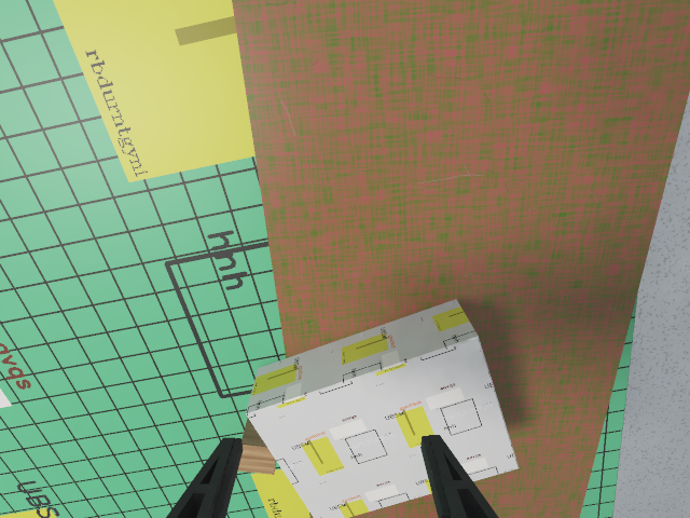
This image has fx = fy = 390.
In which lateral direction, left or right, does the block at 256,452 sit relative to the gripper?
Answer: left
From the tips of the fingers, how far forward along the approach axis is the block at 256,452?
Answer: 3.4 in
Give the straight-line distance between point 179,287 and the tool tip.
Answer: 5.6 in
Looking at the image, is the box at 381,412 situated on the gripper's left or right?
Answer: right
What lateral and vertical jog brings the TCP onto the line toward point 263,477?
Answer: left by 2.2 in / down by 6.1 in
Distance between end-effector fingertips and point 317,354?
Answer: 4.2 in
